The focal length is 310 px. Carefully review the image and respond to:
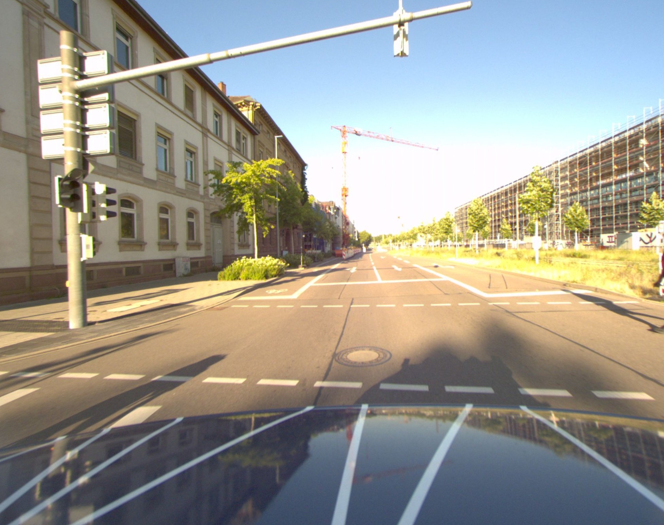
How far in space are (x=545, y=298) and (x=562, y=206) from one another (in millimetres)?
76782

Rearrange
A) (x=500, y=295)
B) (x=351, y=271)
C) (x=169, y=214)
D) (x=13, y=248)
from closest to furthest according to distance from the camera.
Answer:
(x=500, y=295), (x=13, y=248), (x=169, y=214), (x=351, y=271)

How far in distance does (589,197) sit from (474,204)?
1909 inches

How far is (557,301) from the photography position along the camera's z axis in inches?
300

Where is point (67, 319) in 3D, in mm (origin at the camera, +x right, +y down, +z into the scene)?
(-6545, 1388, 8603)

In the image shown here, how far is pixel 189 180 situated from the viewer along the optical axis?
18870 millimetres

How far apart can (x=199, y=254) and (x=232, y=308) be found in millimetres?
11681

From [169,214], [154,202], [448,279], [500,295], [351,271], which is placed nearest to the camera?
[500,295]

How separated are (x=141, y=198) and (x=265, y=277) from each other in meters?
6.60

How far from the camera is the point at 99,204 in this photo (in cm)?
731

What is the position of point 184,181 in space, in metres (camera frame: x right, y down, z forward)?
(-8.16, -4.63, 18.33)

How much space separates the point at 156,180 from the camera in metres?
16.0

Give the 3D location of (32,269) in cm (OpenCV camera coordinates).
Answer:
(-891, 17, 1040)

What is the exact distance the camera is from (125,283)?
14.1 m

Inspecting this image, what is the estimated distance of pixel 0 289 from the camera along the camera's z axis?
967 centimetres

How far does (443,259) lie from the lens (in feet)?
84.7

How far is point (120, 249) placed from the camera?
45.6ft

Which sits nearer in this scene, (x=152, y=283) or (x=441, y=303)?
(x=441, y=303)

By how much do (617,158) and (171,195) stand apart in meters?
68.5

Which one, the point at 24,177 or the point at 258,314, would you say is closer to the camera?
the point at 258,314

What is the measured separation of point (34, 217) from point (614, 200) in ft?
242

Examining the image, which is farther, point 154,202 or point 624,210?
point 624,210

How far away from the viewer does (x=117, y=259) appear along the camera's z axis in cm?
1388
